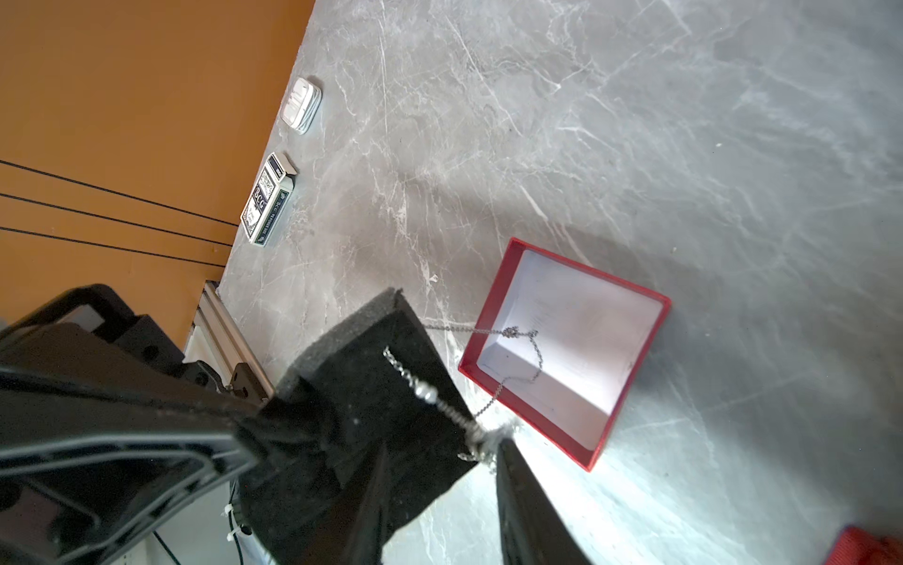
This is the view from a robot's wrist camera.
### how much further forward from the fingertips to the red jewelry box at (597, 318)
88 mm

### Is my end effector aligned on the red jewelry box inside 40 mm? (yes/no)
No

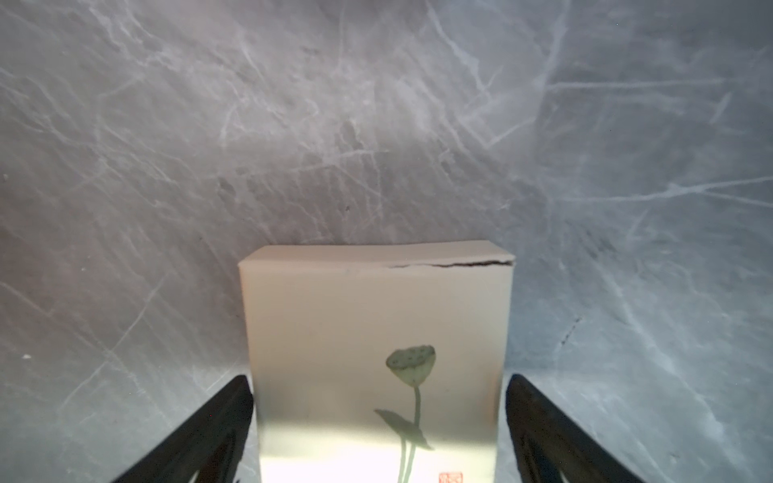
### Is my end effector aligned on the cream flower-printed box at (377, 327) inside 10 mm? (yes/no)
No

